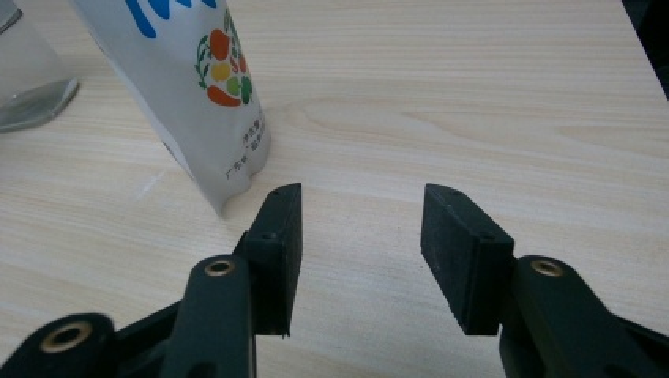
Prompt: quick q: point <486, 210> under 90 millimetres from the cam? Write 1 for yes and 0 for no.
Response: 0

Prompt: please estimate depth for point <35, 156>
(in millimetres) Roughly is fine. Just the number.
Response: 250

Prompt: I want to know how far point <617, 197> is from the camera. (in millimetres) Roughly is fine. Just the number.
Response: 160

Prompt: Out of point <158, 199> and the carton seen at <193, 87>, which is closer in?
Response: carton seen at <193, 87>

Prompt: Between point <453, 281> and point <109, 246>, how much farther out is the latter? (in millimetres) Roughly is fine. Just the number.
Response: 102

